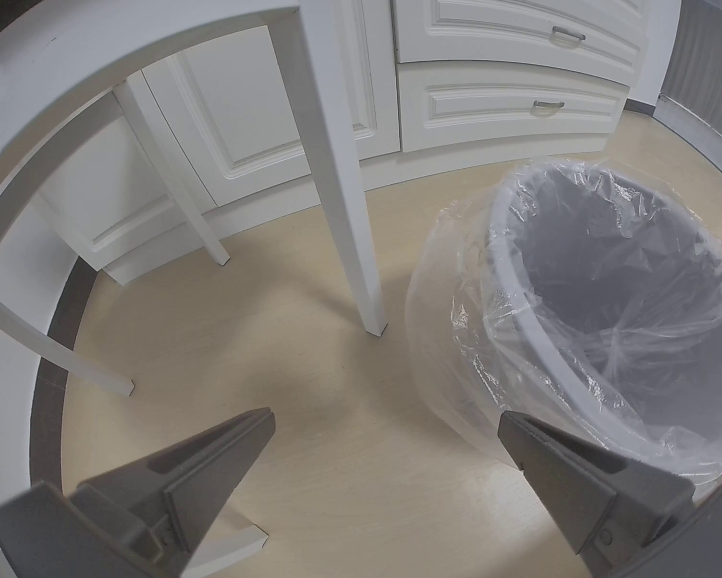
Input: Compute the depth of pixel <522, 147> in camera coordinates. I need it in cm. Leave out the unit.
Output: 52.7
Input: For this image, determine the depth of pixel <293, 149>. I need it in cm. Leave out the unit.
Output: 42.6
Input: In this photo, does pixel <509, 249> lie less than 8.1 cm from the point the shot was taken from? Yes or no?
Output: No
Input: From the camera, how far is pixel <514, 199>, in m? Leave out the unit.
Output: 0.132
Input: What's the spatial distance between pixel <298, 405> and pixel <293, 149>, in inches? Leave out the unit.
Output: 17.1
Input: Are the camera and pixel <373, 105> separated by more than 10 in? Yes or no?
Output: Yes
